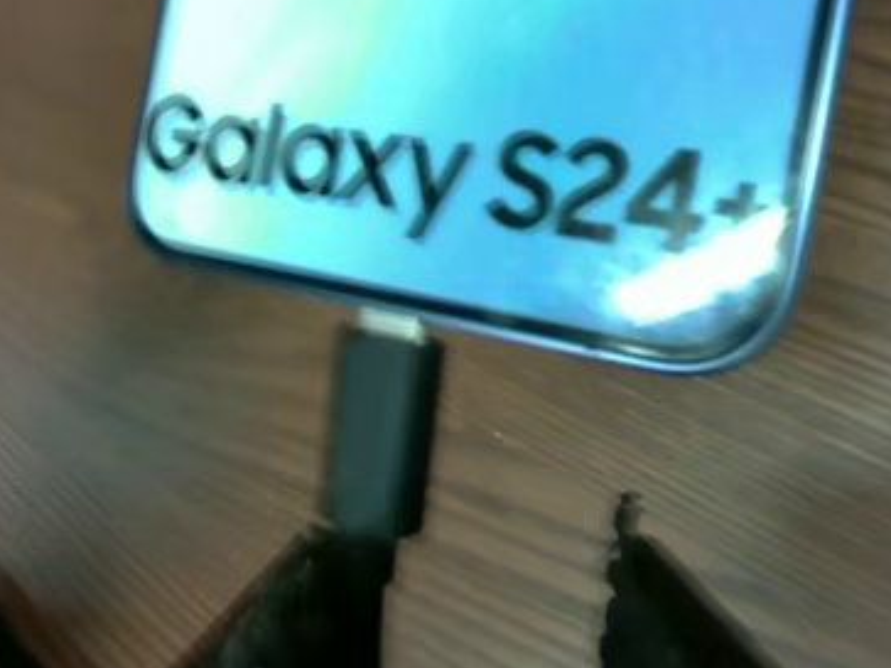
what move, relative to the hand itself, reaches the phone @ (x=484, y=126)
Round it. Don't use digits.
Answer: Zero inches to the left, two inches up, zero inches forward.
